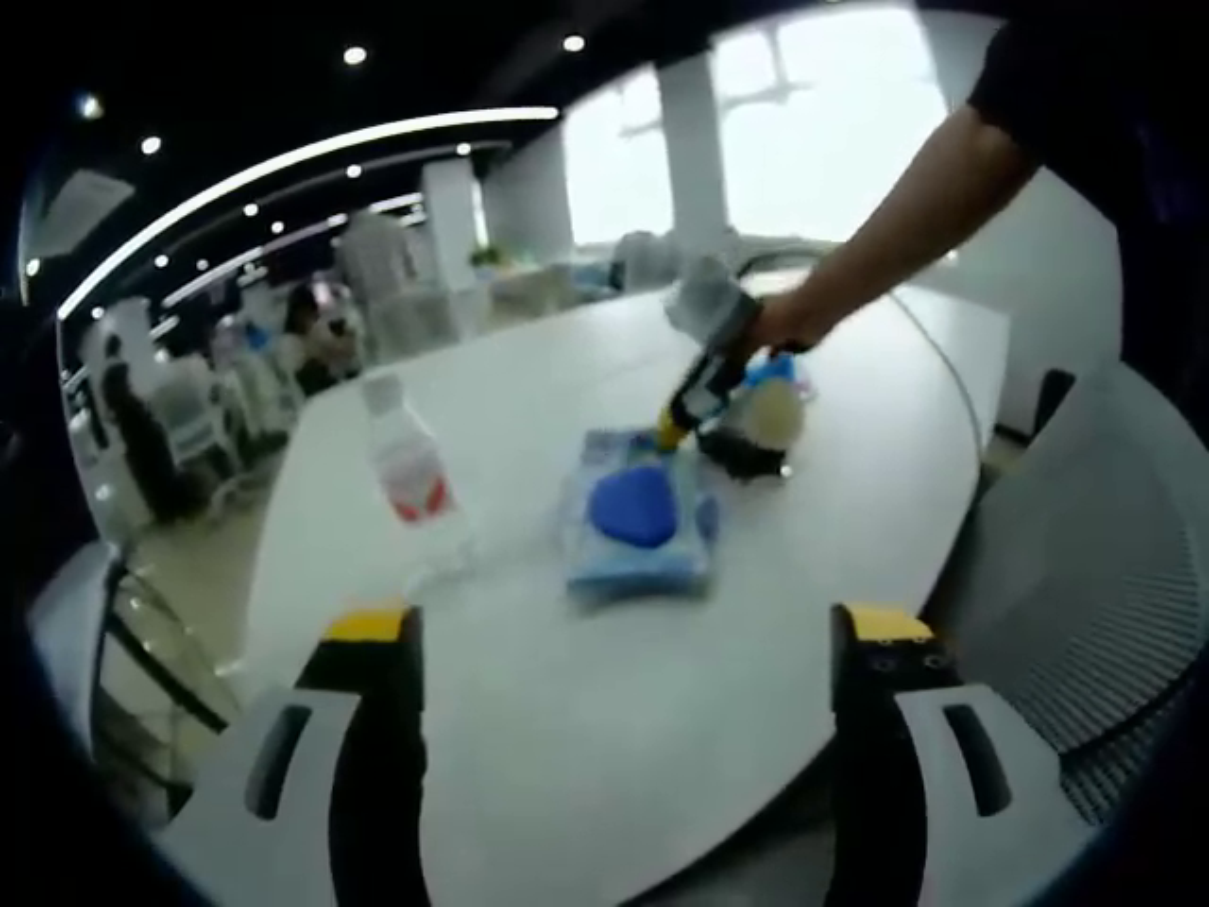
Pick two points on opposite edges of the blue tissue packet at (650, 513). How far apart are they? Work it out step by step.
Real size ≈ 13.6 cm
Edges: (563, 516), (716, 511)
Size in pixels = √((716 − 563)² + (516 − 511)²) = 153 px
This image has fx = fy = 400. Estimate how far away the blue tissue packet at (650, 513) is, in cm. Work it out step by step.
Distance from the camera = focal length × real size ÷ size in pixels = 400 × 13.6 ÷ 153 = 35.6 cm
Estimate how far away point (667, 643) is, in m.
0.24
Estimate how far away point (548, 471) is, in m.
0.44
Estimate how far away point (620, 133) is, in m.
3.18
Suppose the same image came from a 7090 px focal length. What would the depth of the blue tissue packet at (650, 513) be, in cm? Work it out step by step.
Distance from the camera = focal length × real size ÷ size in pixels = 7090 × 13.6 ÷ 153 = 630.2 cm
